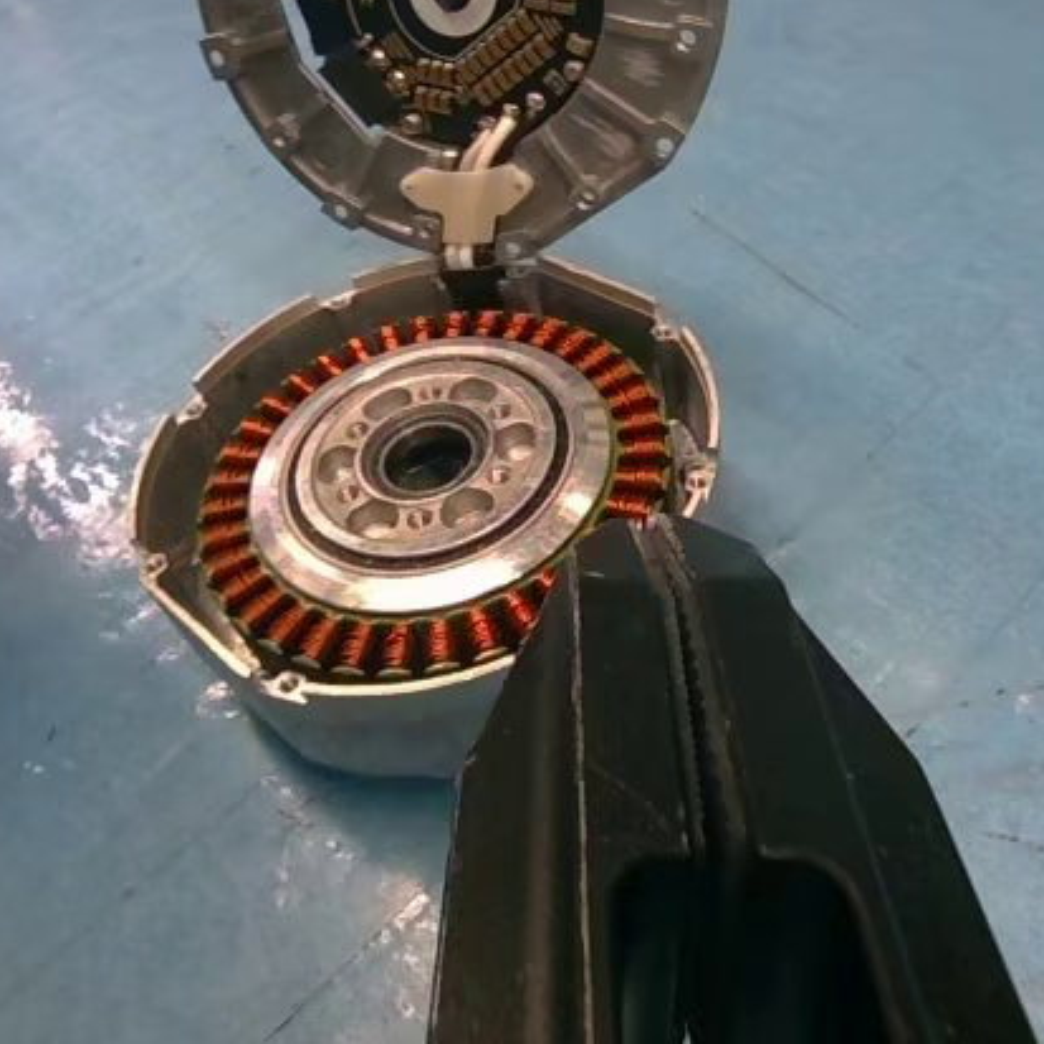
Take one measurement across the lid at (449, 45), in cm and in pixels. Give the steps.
Physical span ≈ 9.3 cm
Edge pixels: (203, 45), (719, 45)
Span in pixels = 719 - 203 = 516 px
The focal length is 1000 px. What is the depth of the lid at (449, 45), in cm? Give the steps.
Depth = focal length × physical span / span in pixels = 1000 × 9.3 / 516 = 18.0 cm
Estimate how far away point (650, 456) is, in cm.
15.9
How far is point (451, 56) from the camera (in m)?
0.179
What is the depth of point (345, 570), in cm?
15.3
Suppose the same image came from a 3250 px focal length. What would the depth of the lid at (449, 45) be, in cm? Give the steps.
Depth = focal length × physical span / span in pixels = 3250 × 9.3 / 516 = 58.6 cm
